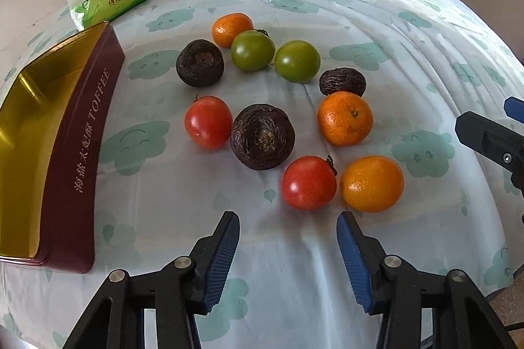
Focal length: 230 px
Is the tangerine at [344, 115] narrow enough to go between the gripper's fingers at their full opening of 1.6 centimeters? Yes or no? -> No.
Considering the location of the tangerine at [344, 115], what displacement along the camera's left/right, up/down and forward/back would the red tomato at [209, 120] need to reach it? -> Right by 8.4 centimeters, then up by 0.4 centimeters, then forward by 0.7 centimeters.
